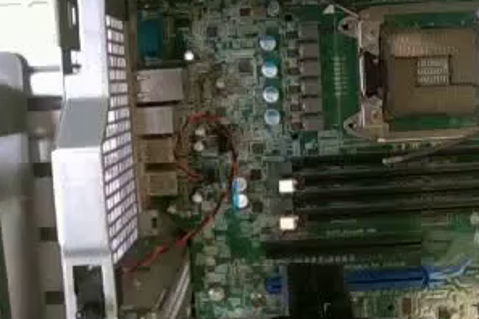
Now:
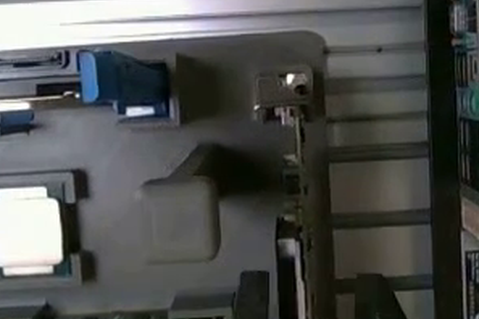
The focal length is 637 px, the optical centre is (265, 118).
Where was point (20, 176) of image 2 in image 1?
out of view
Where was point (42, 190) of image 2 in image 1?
out of view
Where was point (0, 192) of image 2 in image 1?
out of view
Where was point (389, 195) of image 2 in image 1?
hidden
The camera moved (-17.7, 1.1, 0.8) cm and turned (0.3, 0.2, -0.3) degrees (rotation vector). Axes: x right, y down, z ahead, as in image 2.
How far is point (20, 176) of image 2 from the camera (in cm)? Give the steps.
In image 1: out of view, so can't triangulate
Depth by eye ≈ 35.7 cm
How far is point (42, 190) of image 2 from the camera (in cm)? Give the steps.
In image 1: out of view, so can't triangulate
Depth by eye ≈ 35.4 cm
